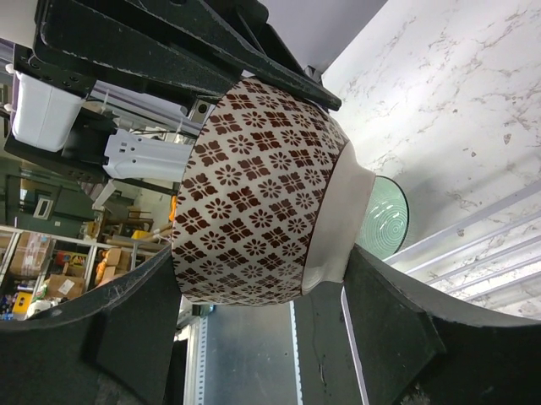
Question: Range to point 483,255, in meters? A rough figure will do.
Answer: Approximately 0.32 meters.

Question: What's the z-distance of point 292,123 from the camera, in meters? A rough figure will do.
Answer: Maybe 0.12 meters.

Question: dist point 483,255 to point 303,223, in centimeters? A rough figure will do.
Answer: ~29 centimeters

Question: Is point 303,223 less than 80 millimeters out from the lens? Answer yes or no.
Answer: no

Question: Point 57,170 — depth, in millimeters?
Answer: Maybe 449 millimeters.

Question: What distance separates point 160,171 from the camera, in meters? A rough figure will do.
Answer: Around 0.47 meters.

